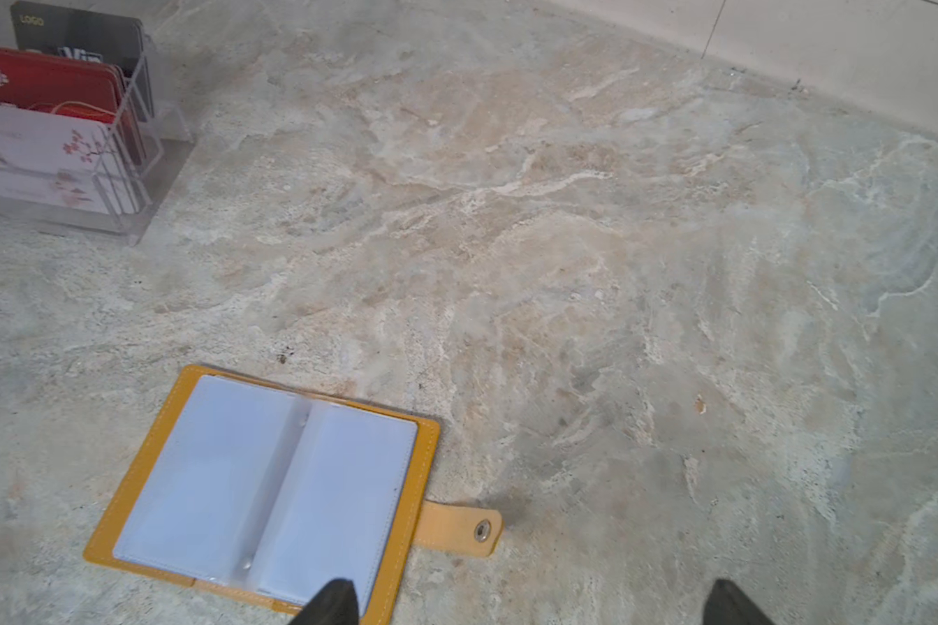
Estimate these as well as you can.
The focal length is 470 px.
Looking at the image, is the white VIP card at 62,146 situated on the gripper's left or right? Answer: Left.
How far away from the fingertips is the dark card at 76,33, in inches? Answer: 17.1 inches.
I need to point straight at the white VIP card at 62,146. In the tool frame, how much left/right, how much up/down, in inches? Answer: Left: 11.4 inches, up: 2.2 inches.
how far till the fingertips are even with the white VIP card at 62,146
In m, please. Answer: 0.263 metres.
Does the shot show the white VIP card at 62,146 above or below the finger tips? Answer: Above.
